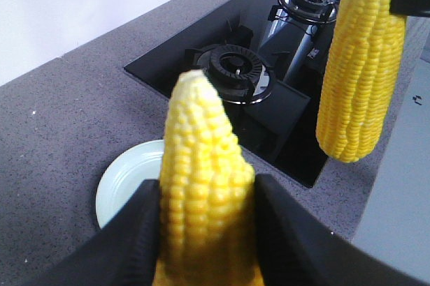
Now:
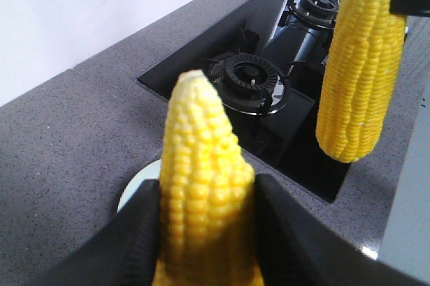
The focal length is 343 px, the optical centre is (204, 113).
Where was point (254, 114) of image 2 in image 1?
[238, 102]
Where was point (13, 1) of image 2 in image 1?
out of view
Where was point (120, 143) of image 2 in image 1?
[104, 128]
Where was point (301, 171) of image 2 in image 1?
[281, 158]
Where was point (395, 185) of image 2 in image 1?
[375, 172]
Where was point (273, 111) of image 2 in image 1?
[258, 100]
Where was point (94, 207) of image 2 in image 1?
[75, 188]
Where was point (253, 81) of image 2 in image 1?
[238, 71]
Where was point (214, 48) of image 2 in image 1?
[202, 40]
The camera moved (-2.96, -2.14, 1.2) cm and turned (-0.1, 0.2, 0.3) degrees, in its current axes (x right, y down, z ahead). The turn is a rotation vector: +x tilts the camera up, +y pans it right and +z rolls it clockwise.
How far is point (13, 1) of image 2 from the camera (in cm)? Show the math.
Match in image 1: out of view, so can't triangulate
Depth: about 45.6 cm
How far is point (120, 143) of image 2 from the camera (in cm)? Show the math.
Match in image 1: (104, 128)
Lens distortion: small
Without the rotation = (104, 128) rotated by (0.1, -0.2, -0.3) degrees = (103, 128)
Parallax in x = 103 - 120 = -17 px
Pixels from centre = 103 - 204 = -101 px
Depth = (focal length * move right - pixels from centre * move ahead) / parallax = (343 * (-2.96) - (-101) * 1.2) / (-17) = (-1015.28 - (-121.2)) / (-17) = -894.08 / (-17) = 52.6 cm
